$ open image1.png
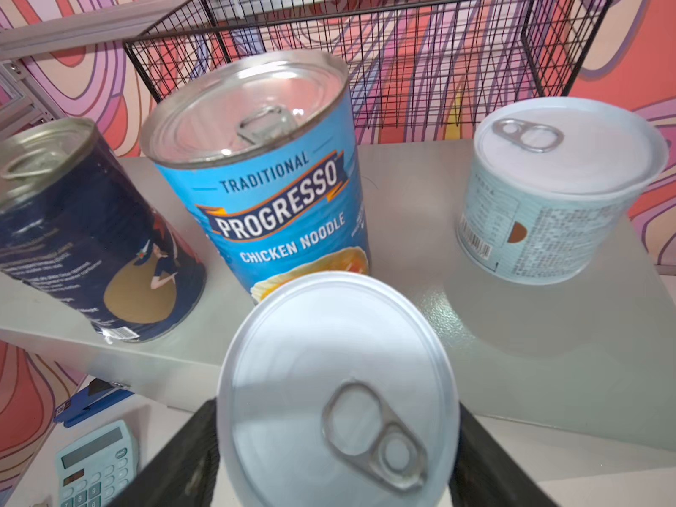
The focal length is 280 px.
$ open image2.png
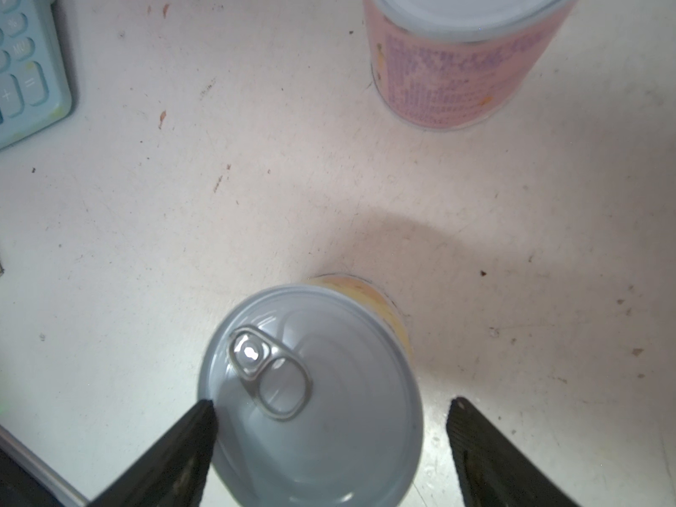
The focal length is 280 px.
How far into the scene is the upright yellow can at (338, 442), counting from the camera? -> 89 mm, roughly.
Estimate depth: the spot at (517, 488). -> 66 mm, roughly.
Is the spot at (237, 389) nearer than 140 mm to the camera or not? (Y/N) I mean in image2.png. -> Y
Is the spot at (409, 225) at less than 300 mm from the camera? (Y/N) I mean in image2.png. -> Y
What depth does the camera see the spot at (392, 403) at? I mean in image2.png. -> Somewhere near 85 mm.
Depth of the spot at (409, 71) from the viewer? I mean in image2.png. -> Estimated at 104 mm.
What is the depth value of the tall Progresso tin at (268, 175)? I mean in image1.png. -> Estimated at 94 mm.
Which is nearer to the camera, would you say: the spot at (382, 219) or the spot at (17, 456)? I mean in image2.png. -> The spot at (382, 219) is nearer.
